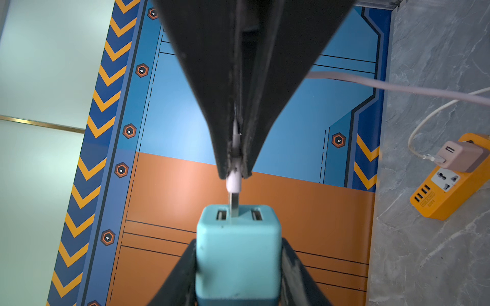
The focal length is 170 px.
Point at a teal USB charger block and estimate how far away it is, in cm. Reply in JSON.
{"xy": [239, 243], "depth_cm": 7.6}
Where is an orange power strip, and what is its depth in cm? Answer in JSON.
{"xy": [434, 204], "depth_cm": 32.6}
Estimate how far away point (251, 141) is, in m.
0.06
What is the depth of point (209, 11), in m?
0.03
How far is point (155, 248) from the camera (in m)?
0.53
